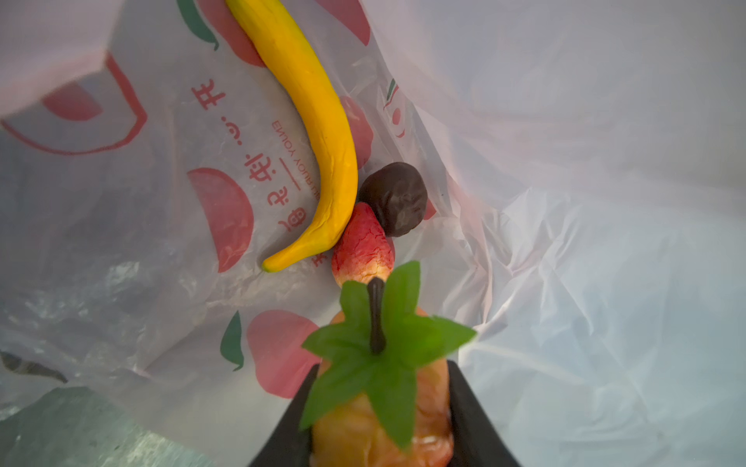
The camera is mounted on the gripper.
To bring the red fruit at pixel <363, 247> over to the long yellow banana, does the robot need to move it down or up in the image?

up

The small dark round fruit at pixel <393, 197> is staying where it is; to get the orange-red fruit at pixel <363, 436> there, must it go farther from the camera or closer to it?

farther

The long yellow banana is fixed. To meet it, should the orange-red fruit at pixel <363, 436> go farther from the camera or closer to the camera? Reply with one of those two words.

farther

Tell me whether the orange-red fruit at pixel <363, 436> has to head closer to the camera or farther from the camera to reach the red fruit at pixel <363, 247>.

farther

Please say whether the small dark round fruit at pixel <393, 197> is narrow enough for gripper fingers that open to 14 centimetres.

yes

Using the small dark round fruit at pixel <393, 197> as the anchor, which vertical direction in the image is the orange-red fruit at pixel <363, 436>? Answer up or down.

down

